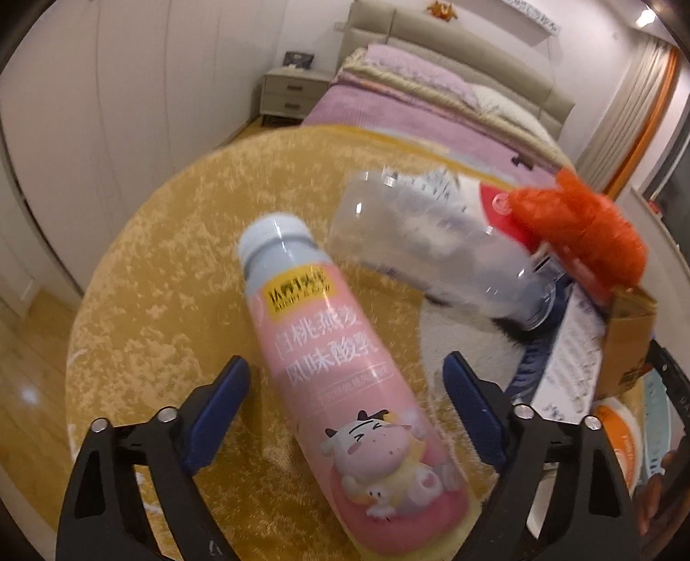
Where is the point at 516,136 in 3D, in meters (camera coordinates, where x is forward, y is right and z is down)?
(1.217, 1.019, -0.864)

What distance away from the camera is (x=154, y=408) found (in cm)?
10.6

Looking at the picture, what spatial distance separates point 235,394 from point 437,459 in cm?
8.2

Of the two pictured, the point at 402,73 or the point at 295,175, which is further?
the point at 402,73

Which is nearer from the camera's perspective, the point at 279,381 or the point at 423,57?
the point at 279,381

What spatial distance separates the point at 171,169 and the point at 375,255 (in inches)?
51.16

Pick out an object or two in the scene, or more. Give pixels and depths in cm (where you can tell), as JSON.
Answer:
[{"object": "brown cardboard box", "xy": [627, 342]}, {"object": "crumpled orange plastic bag", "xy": [587, 227]}, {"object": "clear plastic bottle", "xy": [432, 253]}, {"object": "round gold rug", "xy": [172, 267], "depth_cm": 15.1}, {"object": "pink yogurt bottle", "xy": [344, 391], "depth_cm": 9.2}]

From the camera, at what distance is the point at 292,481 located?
0.341 ft

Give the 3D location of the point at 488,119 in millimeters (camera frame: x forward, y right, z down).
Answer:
(1193, 815, -924)

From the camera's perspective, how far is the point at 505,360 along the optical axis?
158 millimetres

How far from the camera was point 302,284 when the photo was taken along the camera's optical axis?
0.372ft

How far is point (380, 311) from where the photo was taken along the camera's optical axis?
0.517ft

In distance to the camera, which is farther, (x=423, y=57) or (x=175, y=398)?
(x=423, y=57)

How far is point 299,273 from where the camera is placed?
0.382 feet

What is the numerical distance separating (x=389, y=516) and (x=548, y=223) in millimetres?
212

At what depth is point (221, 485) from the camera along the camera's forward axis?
0.094m

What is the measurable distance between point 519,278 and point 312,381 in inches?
5.33

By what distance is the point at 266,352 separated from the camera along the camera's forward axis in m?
0.111
